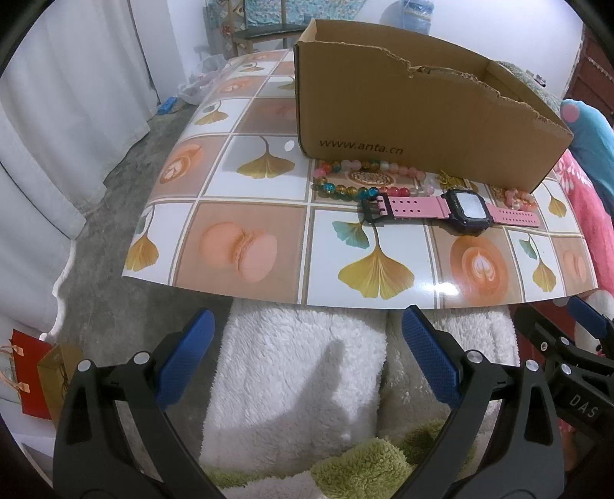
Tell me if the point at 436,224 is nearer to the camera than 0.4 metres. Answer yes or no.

yes

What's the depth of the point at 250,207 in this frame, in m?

approx. 0.198 metres

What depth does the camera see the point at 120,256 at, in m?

approx. 0.737 metres

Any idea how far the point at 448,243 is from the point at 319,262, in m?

approx. 0.114 metres

